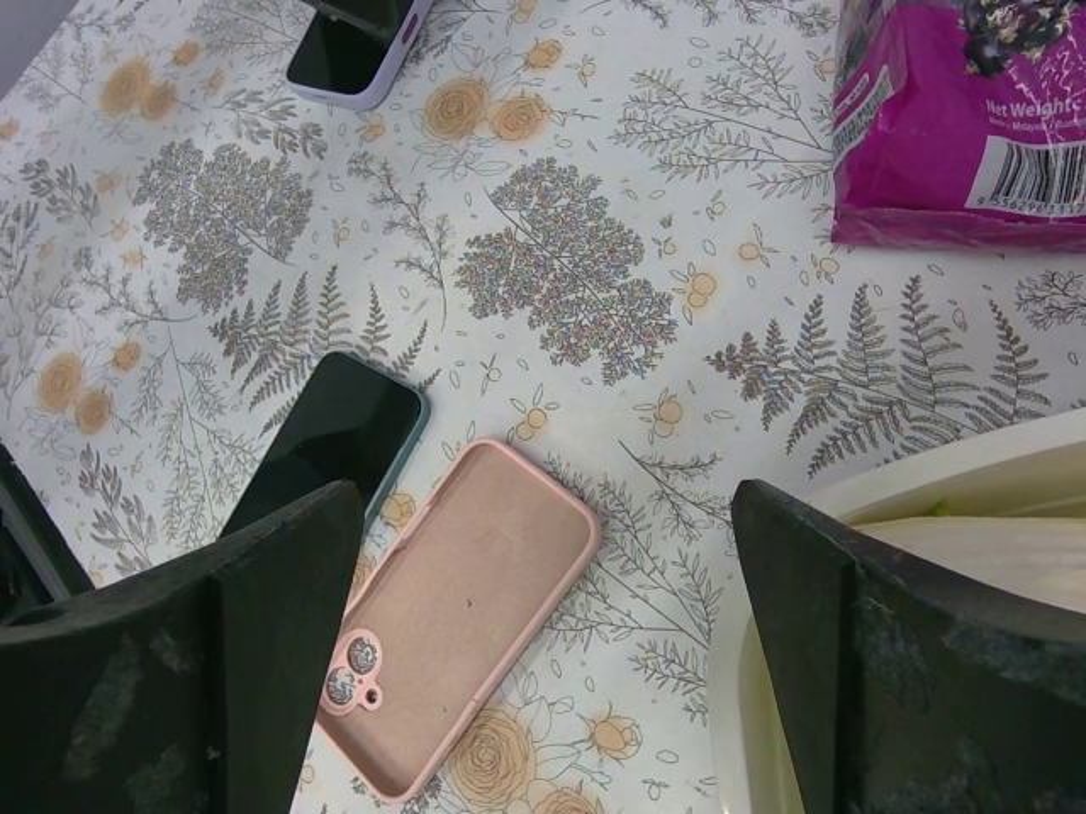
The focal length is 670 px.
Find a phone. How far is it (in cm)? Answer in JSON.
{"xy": [352, 428], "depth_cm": 32.8}
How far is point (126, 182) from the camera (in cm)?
44.5
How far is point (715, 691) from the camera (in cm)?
19.0
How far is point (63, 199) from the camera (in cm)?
46.3
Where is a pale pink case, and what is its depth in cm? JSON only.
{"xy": [496, 546], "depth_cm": 29.4}
